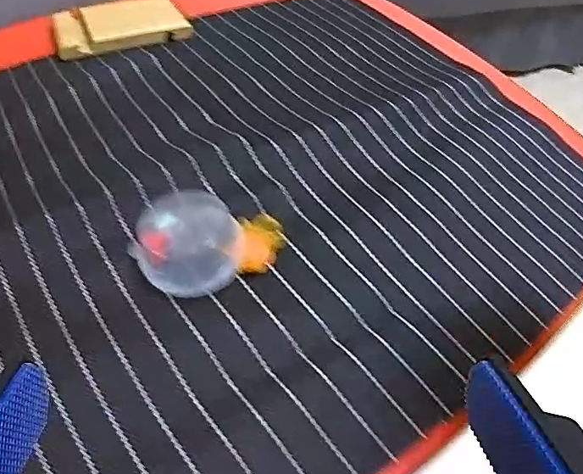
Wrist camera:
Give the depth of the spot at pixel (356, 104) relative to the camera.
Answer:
Around 41.5 centimeters.
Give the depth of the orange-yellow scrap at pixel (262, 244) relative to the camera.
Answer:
Around 29.5 centimeters.
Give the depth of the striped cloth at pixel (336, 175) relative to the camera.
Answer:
Around 35.9 centimeters.
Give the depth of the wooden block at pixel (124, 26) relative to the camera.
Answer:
Around 43.9 centimeters.
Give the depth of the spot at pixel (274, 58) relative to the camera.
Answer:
Around 45.5 centimeters.
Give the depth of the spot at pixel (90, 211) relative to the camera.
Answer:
Around 30.1 centimeters.
